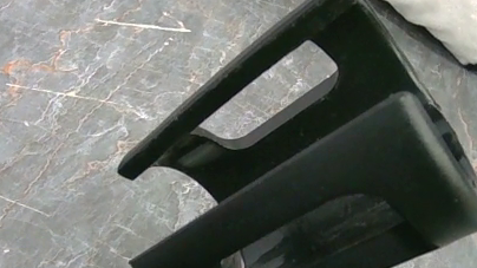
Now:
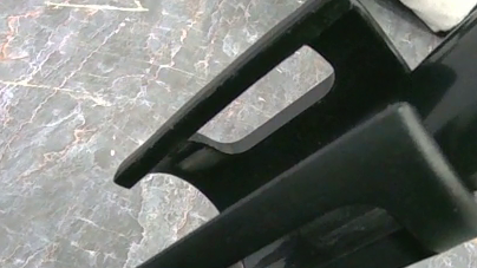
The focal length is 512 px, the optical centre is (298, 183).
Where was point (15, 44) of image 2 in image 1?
[66, 57]
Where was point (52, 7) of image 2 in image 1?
[101, 24]
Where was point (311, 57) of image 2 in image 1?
hidden
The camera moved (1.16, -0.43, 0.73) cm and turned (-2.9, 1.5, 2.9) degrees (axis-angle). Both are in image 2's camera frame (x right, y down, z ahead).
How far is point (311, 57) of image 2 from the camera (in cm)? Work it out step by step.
In image 1: hidden, so can't triangulate
Depth by eye: about 42.8 cm
